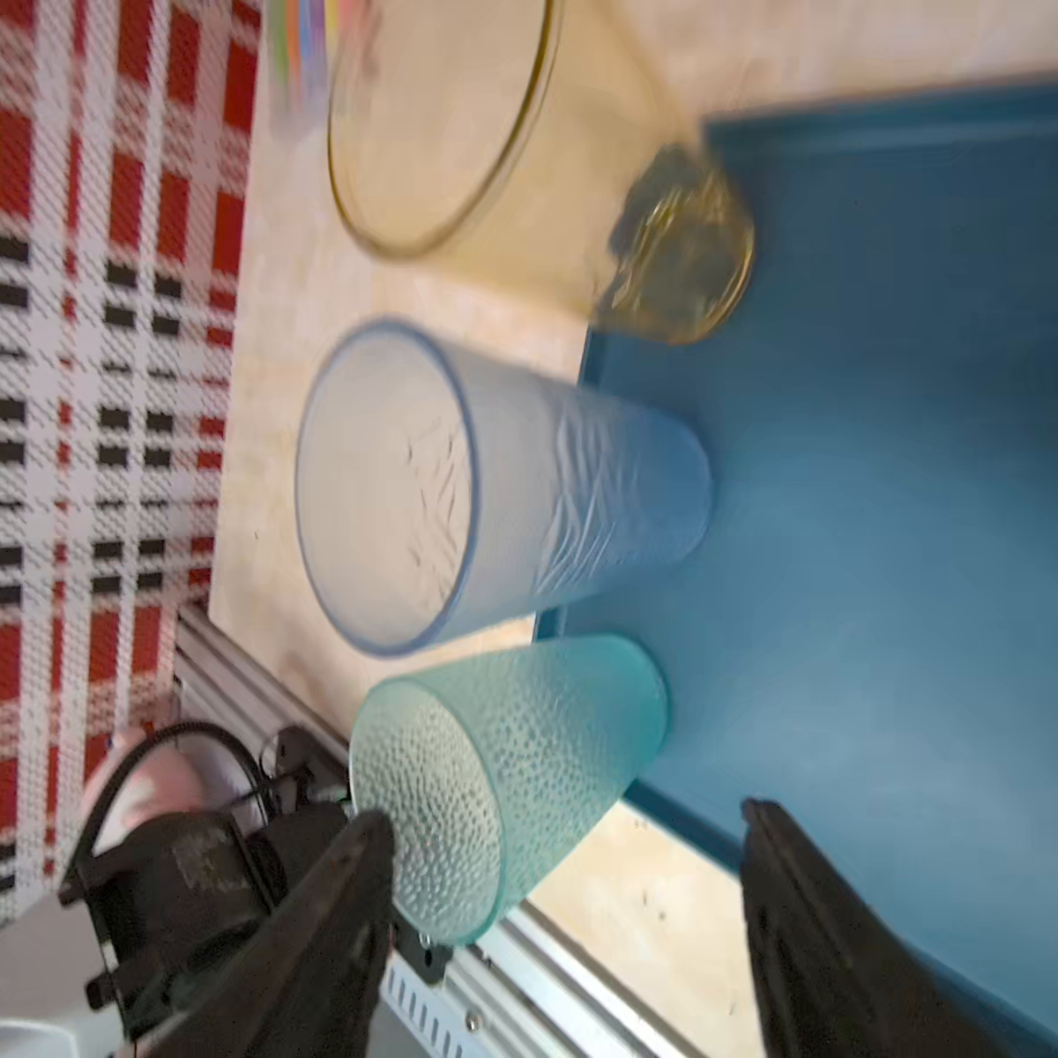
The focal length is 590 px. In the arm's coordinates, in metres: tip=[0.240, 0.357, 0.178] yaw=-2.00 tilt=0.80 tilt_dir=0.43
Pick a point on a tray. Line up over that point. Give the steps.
Tray: at (1023, 626)
Going straight down, the gripper lands at: (828, 678)
Offset right in the image: about 0.058 m
Offset up in the image: about 0.023 m
Image right, in the arm's axes = (cos(yaw), sin(yaw)) = (cos(-2.00), sin(-2.00)) = (-0.416, -0.909)
Image up, in the arm's axes = (-sin(yaw), cos(yaw)) = (0.909, -0.416)
Move = offset right * image right + offset up * image up = 0.058 * (-0.416, -0.909) + 0.023 * (0.909, -0.416) = (-0.003, -0.062) m
New position = tip + move = (0.240, 0.357) + (-0.003, -0.062) = (0.237, 0.295) m
Length of the move = sqrt((-0.003)^2 + (-0.062)^2) = 0.062 m
Lined up already (within 0.02 m)? 0.062 >= 0.02, so no
